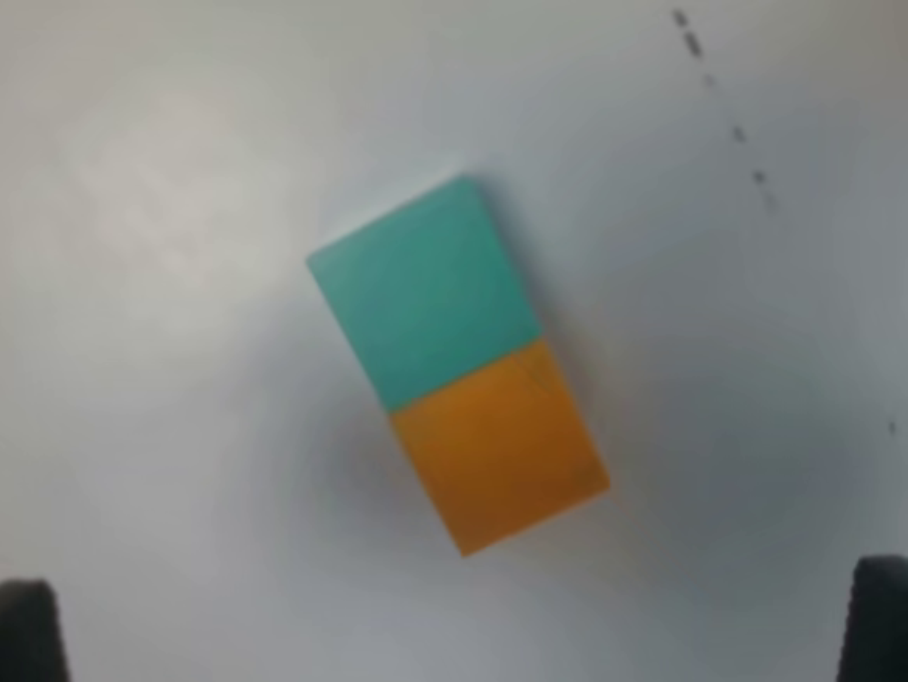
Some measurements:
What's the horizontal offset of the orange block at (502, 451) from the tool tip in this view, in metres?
Right 0.02 metres.

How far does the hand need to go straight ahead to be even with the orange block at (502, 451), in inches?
4 inches.

